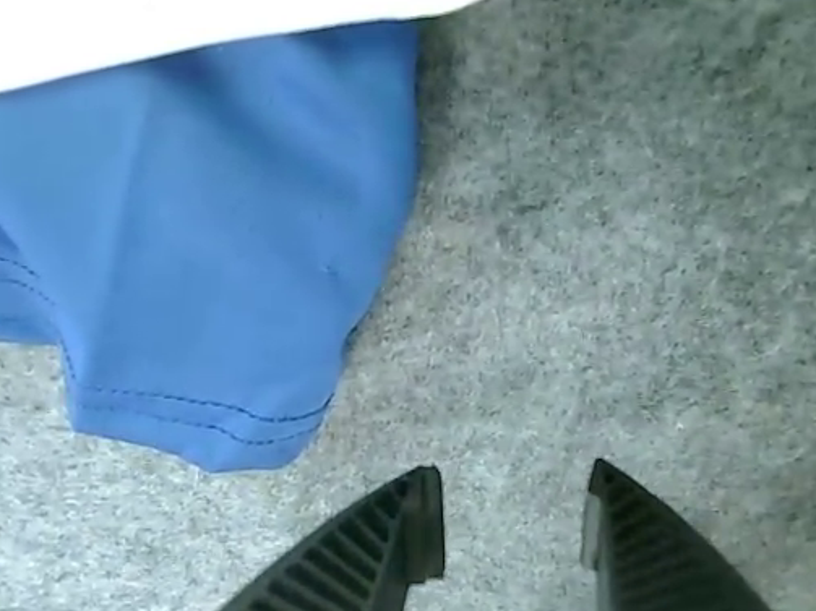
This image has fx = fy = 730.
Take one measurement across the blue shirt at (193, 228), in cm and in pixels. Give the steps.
Real size: about 8.1 cm
Endpoints: (193, 52), (193, 462)
Size in the image = 462 - 52 = 410 px
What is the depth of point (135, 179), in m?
0.120
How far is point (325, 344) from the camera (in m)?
0.143
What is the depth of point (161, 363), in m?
0.141
